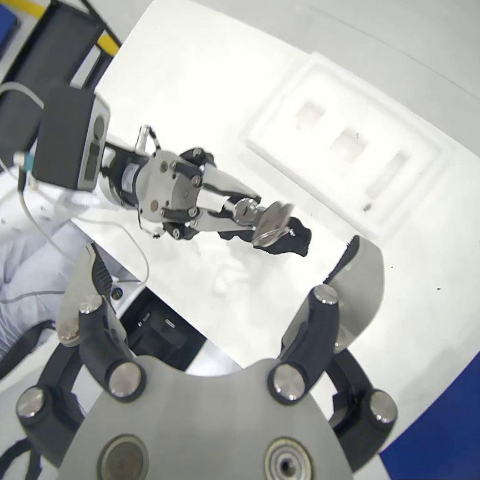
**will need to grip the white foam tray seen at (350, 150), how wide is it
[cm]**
~22.0 centimeters

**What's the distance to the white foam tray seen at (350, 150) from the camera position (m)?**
~0.380 meters

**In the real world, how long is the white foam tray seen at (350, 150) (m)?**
~0.321 meters

